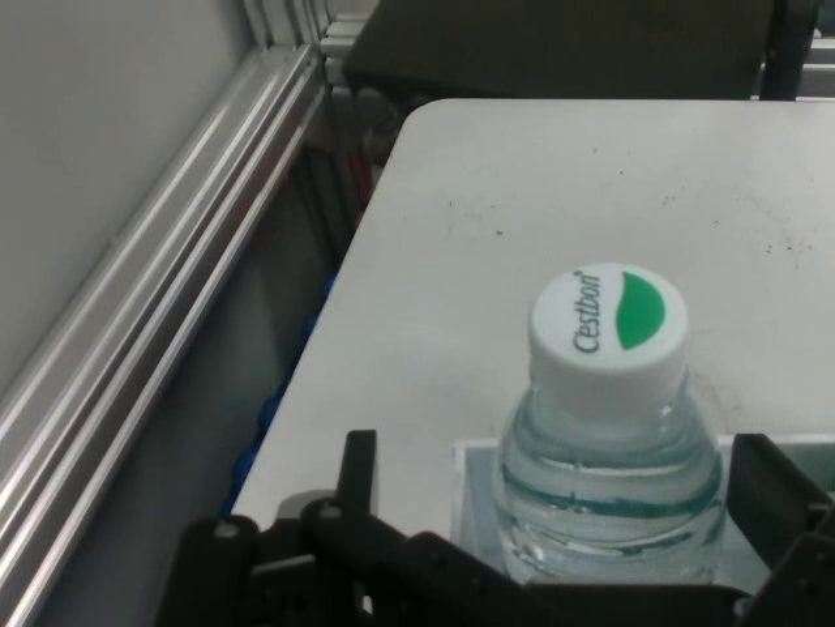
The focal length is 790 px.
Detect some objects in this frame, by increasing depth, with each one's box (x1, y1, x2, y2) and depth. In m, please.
clear plastic water bottle: [494, 264, 724, 583]; 0.194 m
clear plastic tray: [451, 435, 835, 592]; 0.294 m
black chair: [344, 0, 819, 102]; 0.664 m

